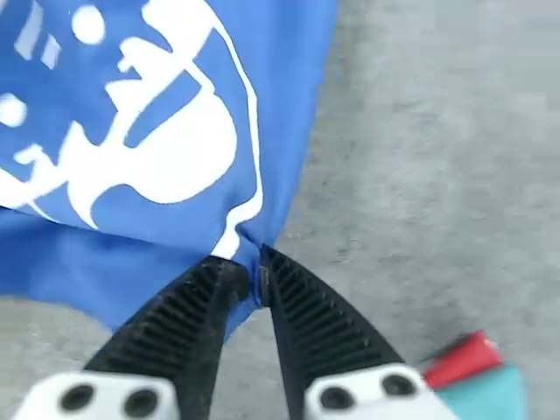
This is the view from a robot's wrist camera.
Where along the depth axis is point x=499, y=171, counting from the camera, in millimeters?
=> 215 mm
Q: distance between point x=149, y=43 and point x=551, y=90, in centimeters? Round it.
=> 20 cm
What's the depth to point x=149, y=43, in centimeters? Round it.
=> 16 cm
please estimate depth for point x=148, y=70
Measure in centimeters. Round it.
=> 16 cm
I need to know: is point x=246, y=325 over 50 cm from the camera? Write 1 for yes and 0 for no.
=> 0
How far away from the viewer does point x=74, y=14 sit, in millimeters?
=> 159 mm
